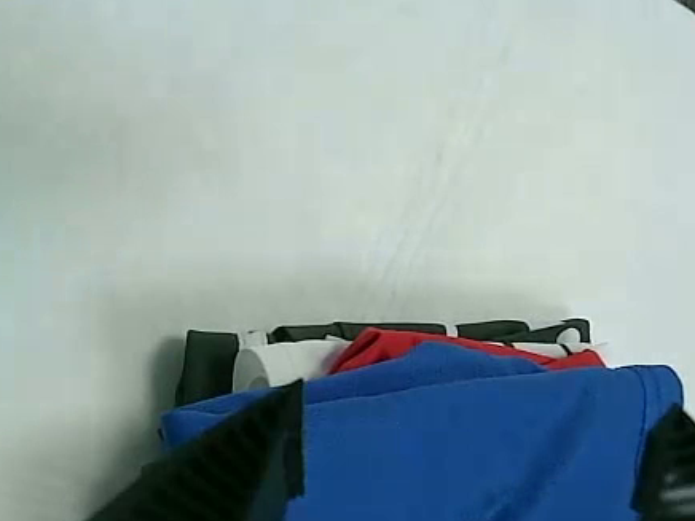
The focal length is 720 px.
As far as I can tell, the blue shirt located at x=474, y=493 is twenty centimetres from the camera.
The black shirt located at x=211, y=357 lies at roughly twenty-three centimetres from the camera.
The distance from the camera to the point at x=373, y=56 is twenty-nine centimetres.
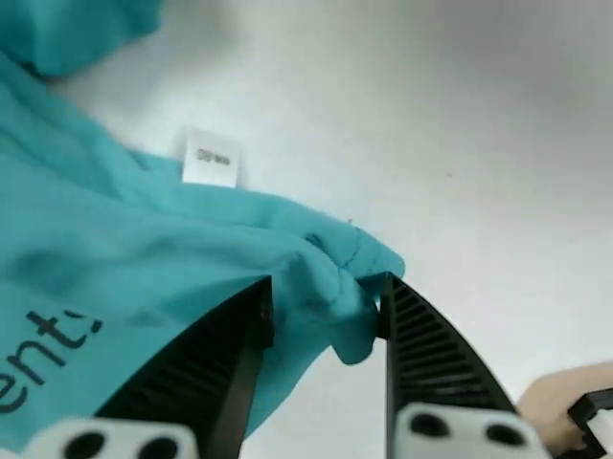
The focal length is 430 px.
As far as I can tell, the teal shirt located at x=144, y=249 is thirteen centimetres from the camera.
The white label located at x=212, y=165 lies at roughly thirteen centimetres from the camera.
The distance from the camera to the point at x=606, y=40 is thirteen centimetres.
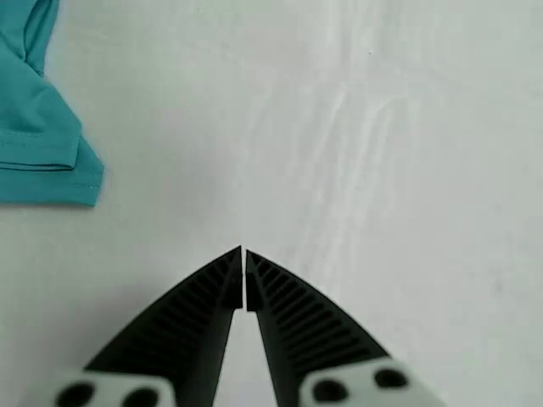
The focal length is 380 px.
As far as I can tell, the teal shirt located at x=33, y=118 is twenty centimetres from the camera.
The point at x=237, y=227 lies at roughly twenty centimetres from the camera.
The distance from the camera to the point at x=204, y=254 is twenty centimetres.
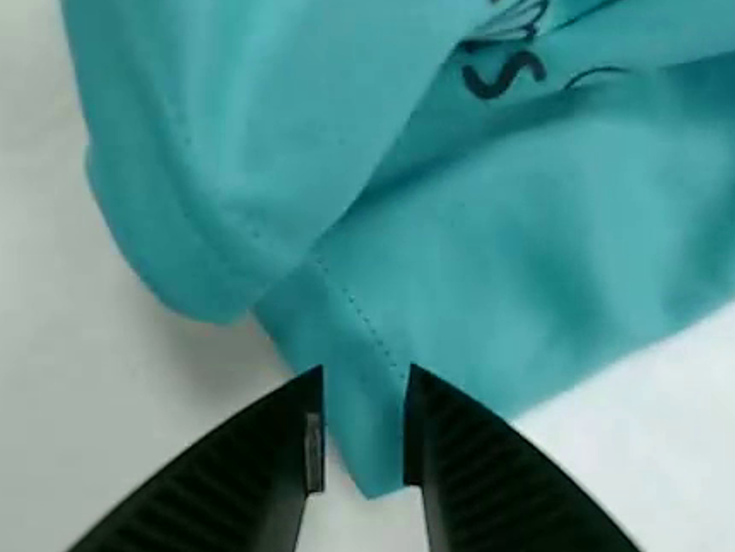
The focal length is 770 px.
As far as I can tell, the teal shirt located at x=520, y=129 is fourteen centimetres from the camera.
The point at x=363, y=332 lies at roughly fifteen centimetres from the camera.
The distance from the camera to the point at x=493, y=233 is fifteen centimetres.
